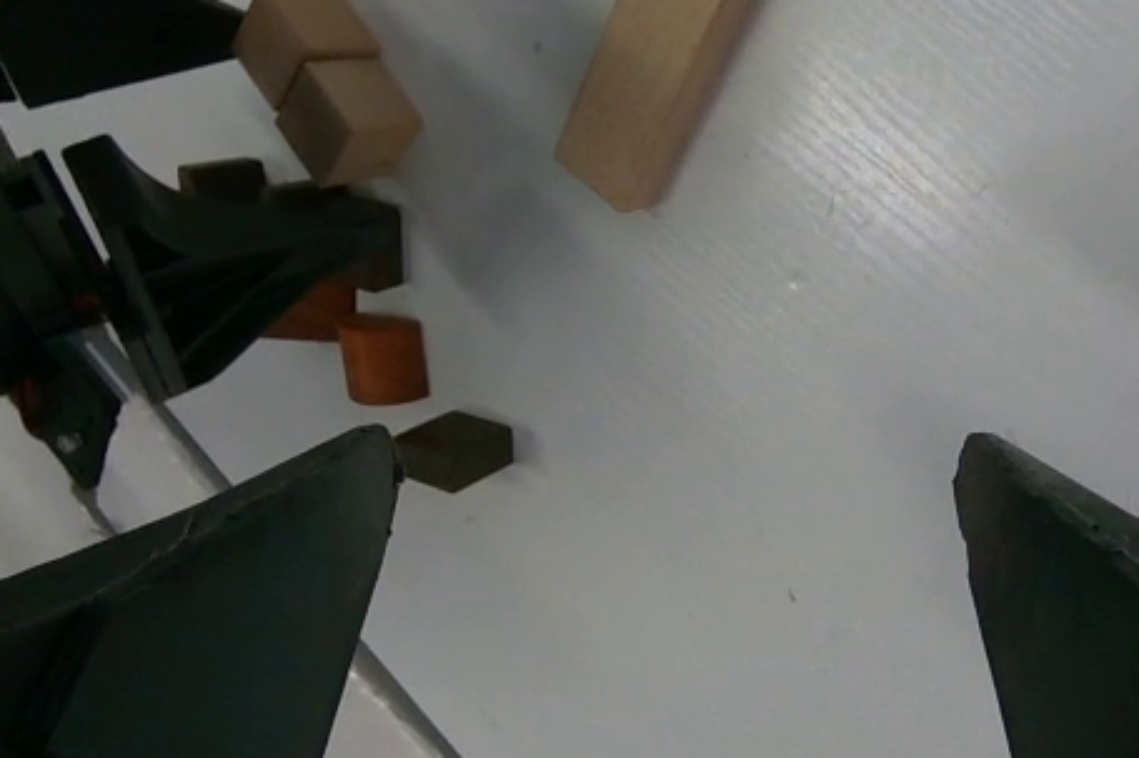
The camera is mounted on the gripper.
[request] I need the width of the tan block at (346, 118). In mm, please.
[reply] roughly 40 mm
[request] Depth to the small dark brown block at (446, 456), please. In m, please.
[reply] The depth is 0.328 m.
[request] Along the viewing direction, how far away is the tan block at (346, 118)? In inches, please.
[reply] About 12.2 in from the camera.
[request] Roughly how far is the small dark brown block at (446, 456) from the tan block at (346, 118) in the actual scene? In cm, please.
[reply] approx 11.4 cm
